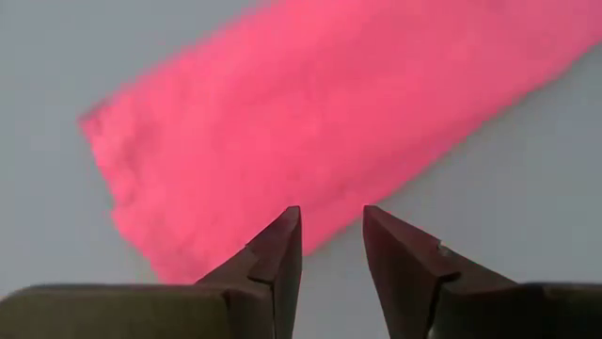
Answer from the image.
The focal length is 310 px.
**So is the pink cloth seen at (x=302, y=111) left of the fingers, or right of them? Reply in plain English.**
For the pink cloth seen at (x=302, y=111), it's left.

**Please estimate how far the pink cloth seen at (x=302, y=111) lies ahead of the gripper tips along its pointing axis. Reply in plain English.**
Estimated 78 millimetres.

**Robot, how far up or down in your own frame do you need to shift to line up with the pink cloth seen at (x=302, y=111)? Reply in plain English.**
The pink cloth seen at (x=302, y=111) is 29 millimetres up.

